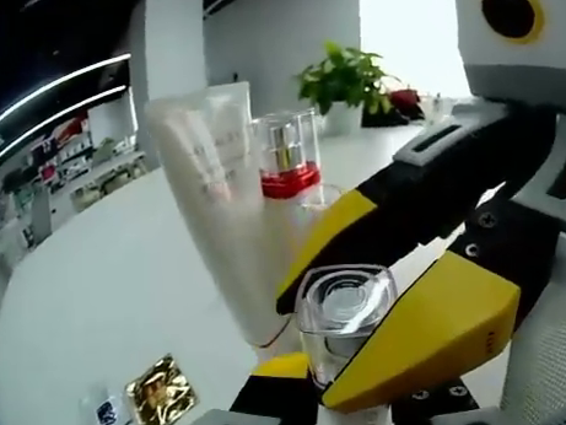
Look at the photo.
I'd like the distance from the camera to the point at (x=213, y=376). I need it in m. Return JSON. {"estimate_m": 0.174}
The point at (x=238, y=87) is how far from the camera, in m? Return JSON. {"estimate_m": 0.124}
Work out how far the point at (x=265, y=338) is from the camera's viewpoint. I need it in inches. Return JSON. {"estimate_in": 6.2}
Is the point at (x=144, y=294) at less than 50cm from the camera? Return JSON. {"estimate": true}
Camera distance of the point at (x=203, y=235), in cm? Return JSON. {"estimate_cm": 11.9}
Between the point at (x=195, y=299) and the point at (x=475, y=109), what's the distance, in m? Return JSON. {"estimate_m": 0.288}
